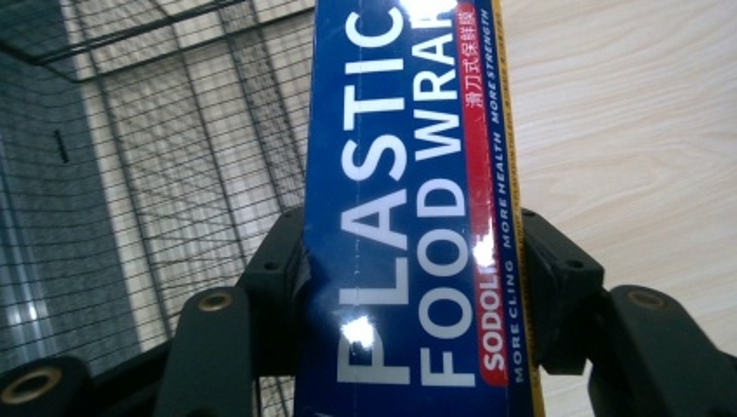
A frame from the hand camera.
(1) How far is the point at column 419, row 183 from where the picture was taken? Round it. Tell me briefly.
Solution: The range from the camera to the point at column 419, row 183 is 9 centimeters.
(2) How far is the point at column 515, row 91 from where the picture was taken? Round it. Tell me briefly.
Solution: The range from the camera to the point at column 515, row 91 is 35 centimeters.
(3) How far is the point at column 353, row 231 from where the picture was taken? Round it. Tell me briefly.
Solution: The range from the camera to the point at column 353, row 231 is 9 centimeters.
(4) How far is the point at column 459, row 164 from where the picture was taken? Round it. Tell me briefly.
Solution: The range from the camera to the point at column 459, row 164 is 9 centimeters.
